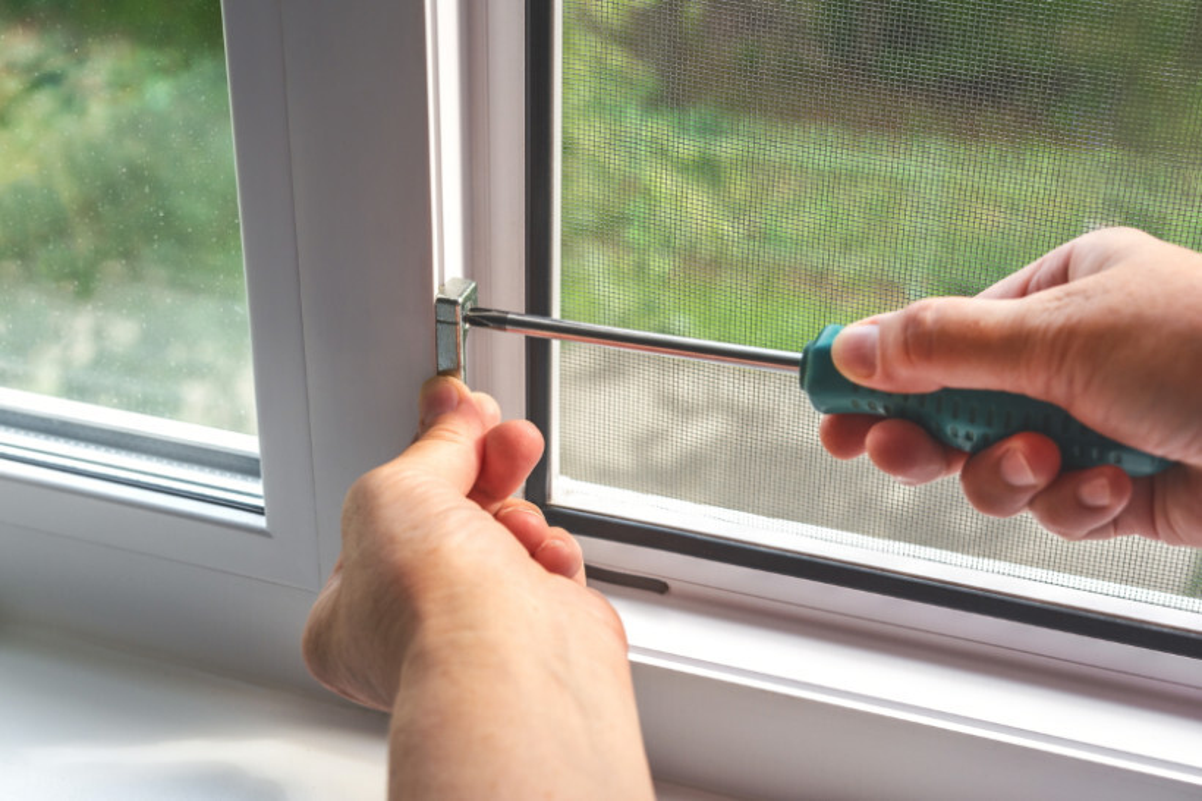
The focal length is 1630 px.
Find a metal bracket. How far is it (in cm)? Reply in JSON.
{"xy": [453, 326], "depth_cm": 47.9}
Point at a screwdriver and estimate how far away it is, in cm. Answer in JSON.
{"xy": [828, 388], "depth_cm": 43.5}
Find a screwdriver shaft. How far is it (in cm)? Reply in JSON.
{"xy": [636, 339], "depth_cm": 47.0}
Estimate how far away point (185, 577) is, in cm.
56.0
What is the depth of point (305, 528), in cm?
53.0
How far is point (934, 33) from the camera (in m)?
0.454
